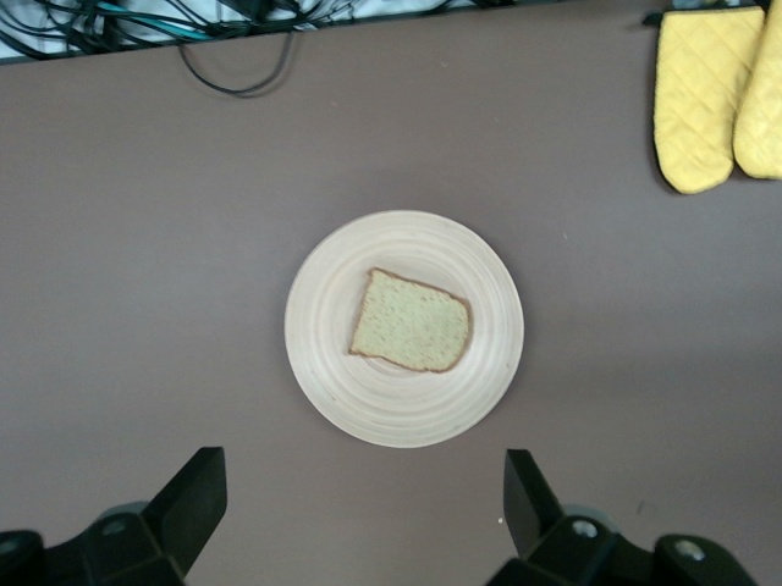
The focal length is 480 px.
camera frame is x right, y up, z backward. where is the toast, in mm?

(20, -29, -618)

